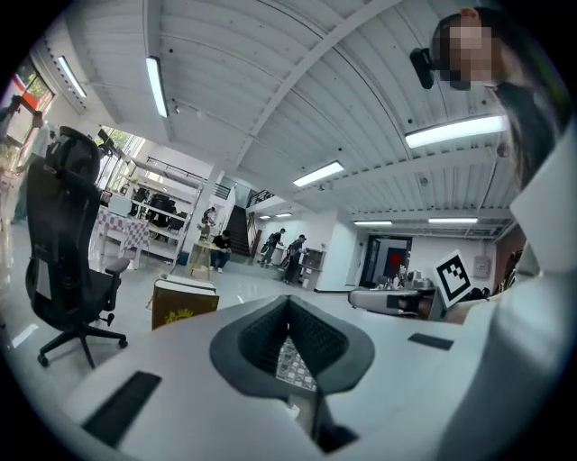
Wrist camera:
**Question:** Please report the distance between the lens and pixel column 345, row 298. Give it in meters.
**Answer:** Approximately 3.827m.

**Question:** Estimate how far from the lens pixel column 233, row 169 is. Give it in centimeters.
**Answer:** Pixel column 233, row 169 sits about 329.2cm away.

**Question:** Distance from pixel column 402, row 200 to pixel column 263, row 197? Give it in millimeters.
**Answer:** Straight line: 4362mm.

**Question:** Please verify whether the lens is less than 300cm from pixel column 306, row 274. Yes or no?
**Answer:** No.

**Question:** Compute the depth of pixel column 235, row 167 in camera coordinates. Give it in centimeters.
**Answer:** Approximately 323.9cm.

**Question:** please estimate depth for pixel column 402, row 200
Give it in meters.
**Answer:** Depth: 2.721m.

